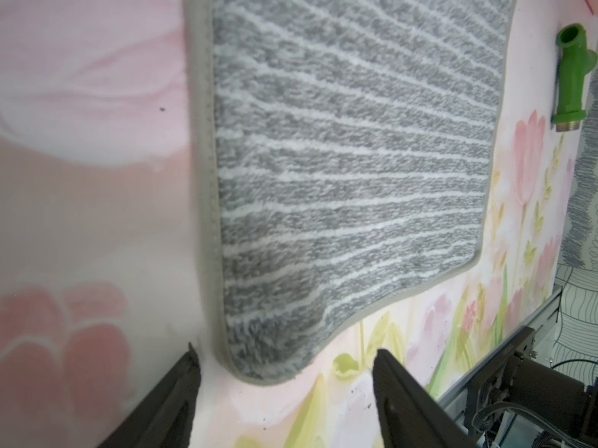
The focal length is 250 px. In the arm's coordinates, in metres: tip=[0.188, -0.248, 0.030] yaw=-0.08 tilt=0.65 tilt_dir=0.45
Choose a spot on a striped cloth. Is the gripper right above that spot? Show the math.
Striped cloth: pixel (357, 88)
Going straight down, the gripper lands at: (263, 338)
Offset right in the image ≈ 0.048 m
Offset up in the image ≈ 0.102 m
Image right, in the arm's axes = (cos(yaw), sin(yaw)) = (cos(-0.08), sin(-0.08)) = (0.997, -0.080)
Image up, in the arm's axes = (-sin(yaw), cos(yaw)) = (0.080, 0.997)
Move = offset right × image right + offset up × image up = 0.048 × (0.997, -0.080) + 0.102 × (0.080, 0.997) = (0.056, 0.098) m
Target = tip + move = (0.188, -0.248) + (0.056, 0.098) = (0.244, -0.150) m
Distance to move = √(0.056² + 0.098²) = 0.113 m
Lined up (within 0.02 m)? 0.113 ≥ 0.02, so no
